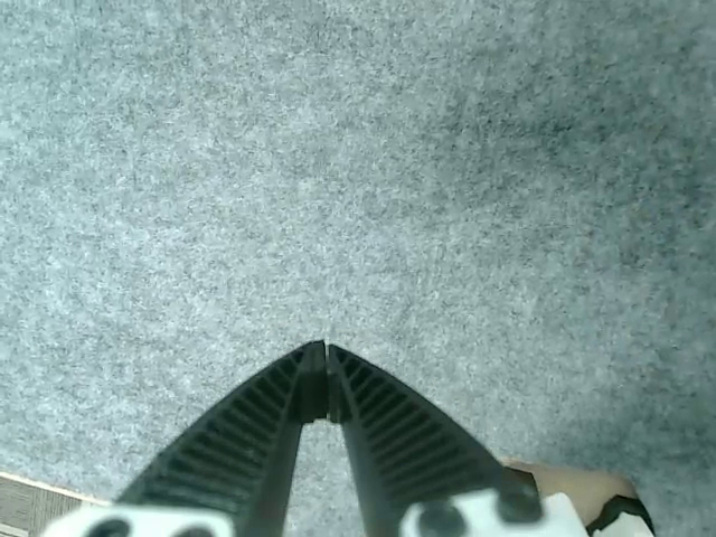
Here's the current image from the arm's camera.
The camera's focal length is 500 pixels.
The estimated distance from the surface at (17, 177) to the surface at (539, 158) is 242 millimeters.
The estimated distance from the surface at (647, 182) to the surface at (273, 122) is 162 millimeters.
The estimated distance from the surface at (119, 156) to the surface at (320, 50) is 105 millimeters.
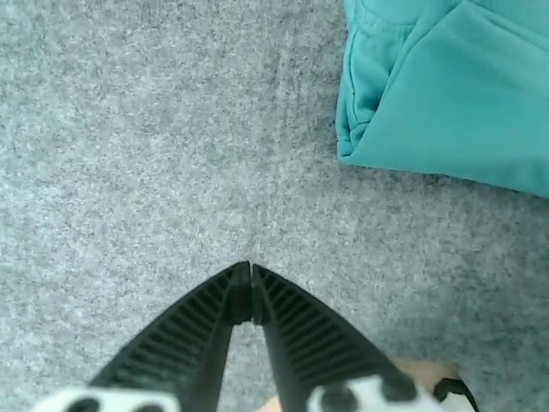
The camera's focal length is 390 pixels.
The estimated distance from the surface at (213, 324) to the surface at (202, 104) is 133 millimeters.
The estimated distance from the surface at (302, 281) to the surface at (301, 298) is 106 millimeters.
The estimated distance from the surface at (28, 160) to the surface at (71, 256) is 59 millimeters.
